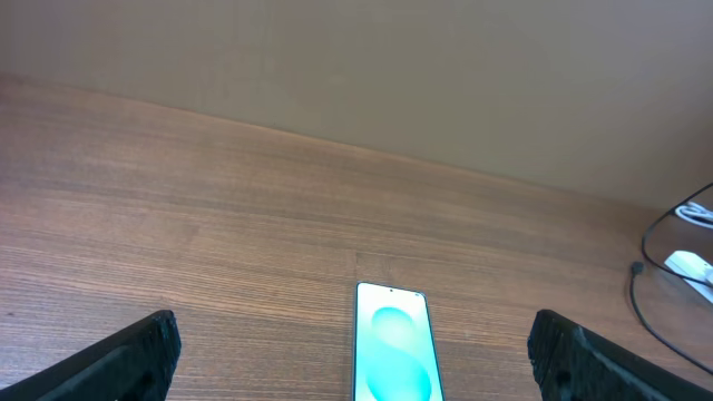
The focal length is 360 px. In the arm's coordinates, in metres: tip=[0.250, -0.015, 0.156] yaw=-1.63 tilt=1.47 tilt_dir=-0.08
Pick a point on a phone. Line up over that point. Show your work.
Phone: at (397, 374)
Going straight down, the gripper lands: below the image
Error right in the image ≈ 0.076 m
Error up in the image ≈ 0.100 m
Image right, in the arm's axes = (cos(yaw), sin(yaw)) = (cos(-1.63), sin(-1.63)) = (-0.059, -0.998)
Image up, in the arm's axes = (-sin(yaw), cos(yaw)) = (0.998, -0.059)
Move = error right · image right + error up · image up = 0.076 · (-0.059, -0.998) + 0.100 · (0.998, -0.059) = (0.095, -0.082) m
New position = tip + move = (0.250, -0.015) + (0.095, -0.082) = (0.345, -0.097) m
Length of the move = √(0.095² + (-0.082)²) = 0.125 m
Lined up already (within 0.02 m)? 0.125 ≥ 0.02, so no
